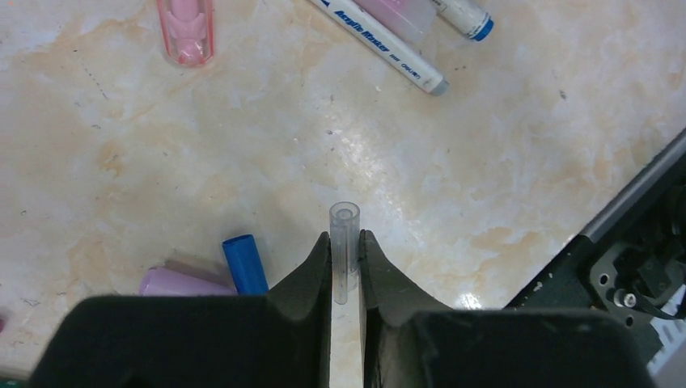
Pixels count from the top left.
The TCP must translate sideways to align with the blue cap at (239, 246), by 0.052 metres to the left.
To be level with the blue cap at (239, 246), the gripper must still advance 0.005 metres.
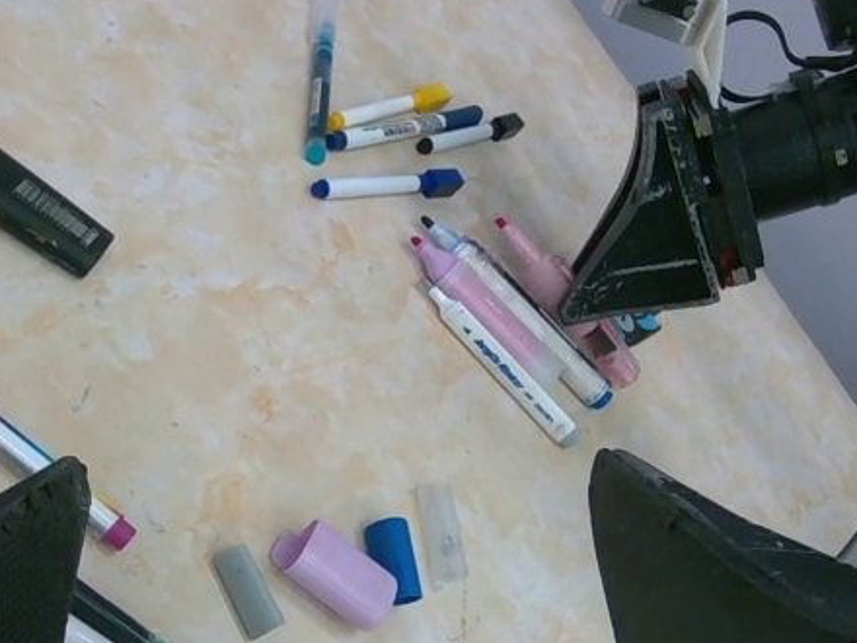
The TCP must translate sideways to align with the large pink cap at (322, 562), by 0.008 metres to the left.
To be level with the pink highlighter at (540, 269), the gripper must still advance 0.263 metres.
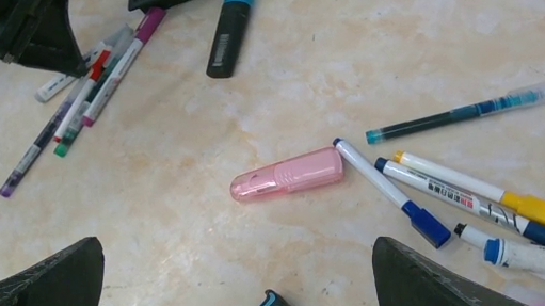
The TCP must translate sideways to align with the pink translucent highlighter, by 0.048 metres to the right.
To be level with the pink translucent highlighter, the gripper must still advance 0.140 metres.
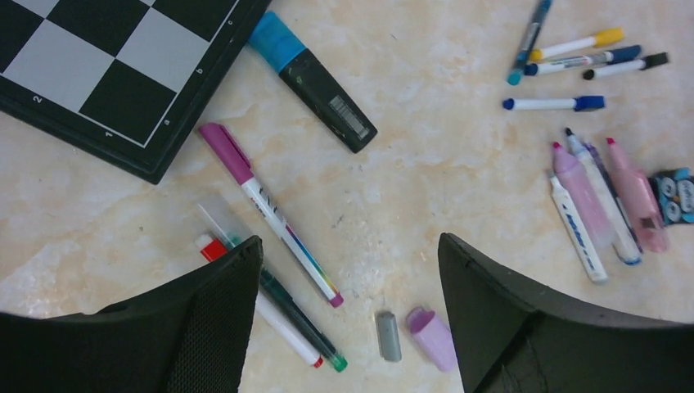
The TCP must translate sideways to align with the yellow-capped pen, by 0.240 metres to the right.
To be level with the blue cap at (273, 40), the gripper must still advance 0.137 metres.
